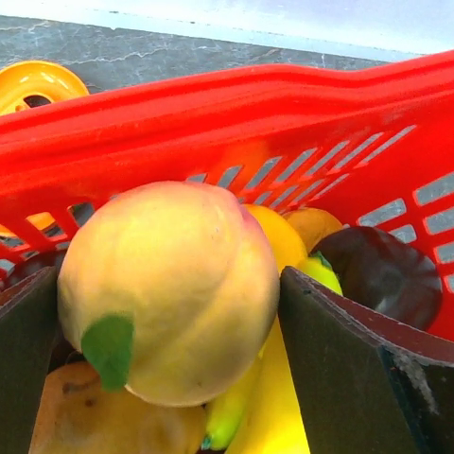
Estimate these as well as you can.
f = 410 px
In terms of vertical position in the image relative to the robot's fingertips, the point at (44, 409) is further down.
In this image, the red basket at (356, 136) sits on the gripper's right.
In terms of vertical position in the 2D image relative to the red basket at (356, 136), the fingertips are further down.
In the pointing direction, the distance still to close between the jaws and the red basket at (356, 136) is 4.9 cm.
